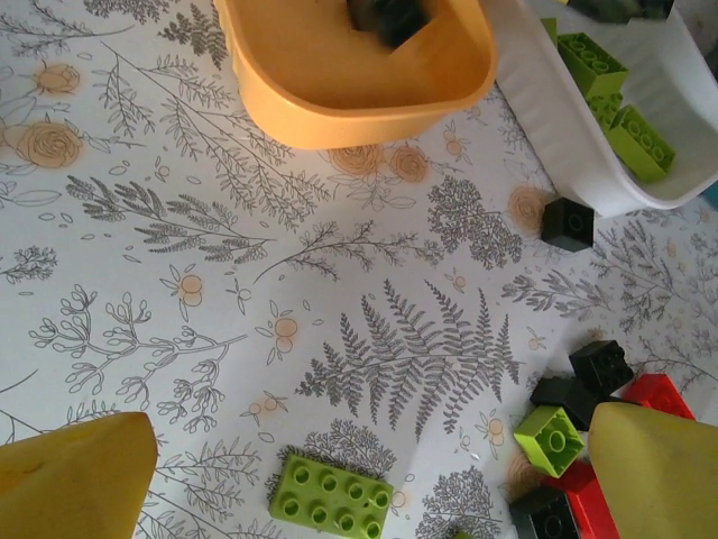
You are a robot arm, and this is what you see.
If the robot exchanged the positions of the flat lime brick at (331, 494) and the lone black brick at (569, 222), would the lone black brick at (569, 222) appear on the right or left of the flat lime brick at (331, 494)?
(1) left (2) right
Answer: (1)
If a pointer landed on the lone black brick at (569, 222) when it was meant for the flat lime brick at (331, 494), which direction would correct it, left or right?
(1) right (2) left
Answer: (2)
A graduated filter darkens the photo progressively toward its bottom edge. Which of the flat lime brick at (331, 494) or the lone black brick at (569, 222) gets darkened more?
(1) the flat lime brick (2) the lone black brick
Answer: (1)
